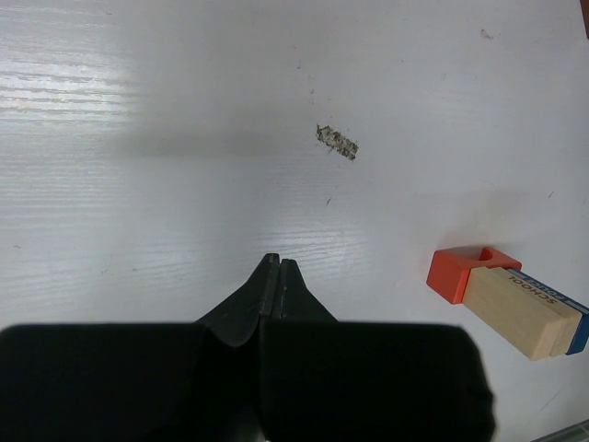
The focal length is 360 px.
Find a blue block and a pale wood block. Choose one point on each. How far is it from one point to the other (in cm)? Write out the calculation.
Blue block: at (579, 330), depth: about 21.5 cm
Pale wood block: at (517, 312), depth: about 21.8 cm
Offset in the image plane: about 3.6 cm
Depth offset = 21.8 - 21.5 = 0.3 cm
Straight-line distance = sqrt(offset in the image plane^2 + depth offset^2) = sqrt(3.6^2 + 0.3^2) = 3.6 cm
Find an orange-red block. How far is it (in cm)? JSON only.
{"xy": [457, 271], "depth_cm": 25.4}
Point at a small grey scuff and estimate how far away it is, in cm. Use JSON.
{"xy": [338, 142], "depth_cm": 21.3}
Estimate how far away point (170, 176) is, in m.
0.19
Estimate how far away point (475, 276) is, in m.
0.25
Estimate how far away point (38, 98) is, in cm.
15.6
